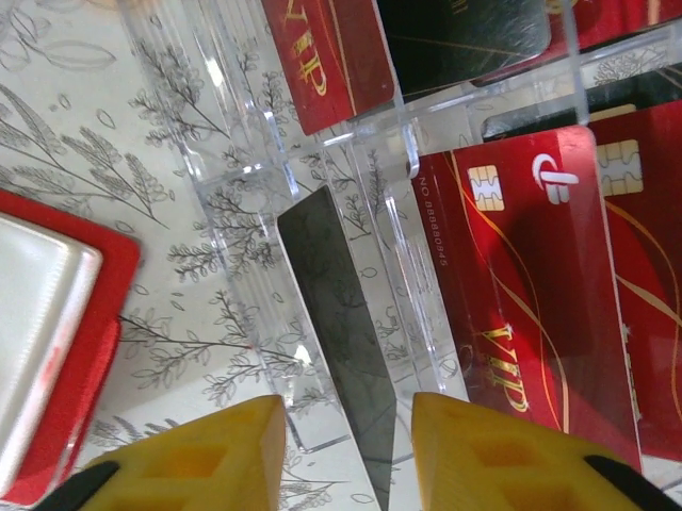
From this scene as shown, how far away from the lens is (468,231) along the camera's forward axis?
0.109 m

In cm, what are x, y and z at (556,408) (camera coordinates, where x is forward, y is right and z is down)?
(10.6, 5.5, 3.9)

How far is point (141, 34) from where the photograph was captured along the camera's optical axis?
138mm

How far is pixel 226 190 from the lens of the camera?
154mm

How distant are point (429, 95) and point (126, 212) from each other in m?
0.112

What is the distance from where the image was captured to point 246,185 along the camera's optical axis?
155mm

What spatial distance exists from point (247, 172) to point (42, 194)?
0.226ft

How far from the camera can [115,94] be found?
14.0 centimetres

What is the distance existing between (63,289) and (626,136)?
16.6 cm

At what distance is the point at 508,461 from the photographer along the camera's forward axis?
0.072m

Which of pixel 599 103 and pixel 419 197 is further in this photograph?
pixel 419 197

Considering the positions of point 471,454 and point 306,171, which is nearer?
point 471,454

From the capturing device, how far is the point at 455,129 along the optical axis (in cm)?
10.0

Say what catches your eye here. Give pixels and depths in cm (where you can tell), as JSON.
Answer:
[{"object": "card holder", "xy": [247, 234], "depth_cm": 15.8}, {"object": "clear plastic tray", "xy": [246, 128]}]

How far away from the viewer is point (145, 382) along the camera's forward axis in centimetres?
15.8

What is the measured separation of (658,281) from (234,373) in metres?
0.142

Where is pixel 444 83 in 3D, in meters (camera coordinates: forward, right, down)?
(0.090, 0.022, -0.037)

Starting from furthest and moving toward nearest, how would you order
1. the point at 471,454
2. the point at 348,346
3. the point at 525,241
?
1. the point at 348,346
2. the point at 525,241
3. the point at 471,454
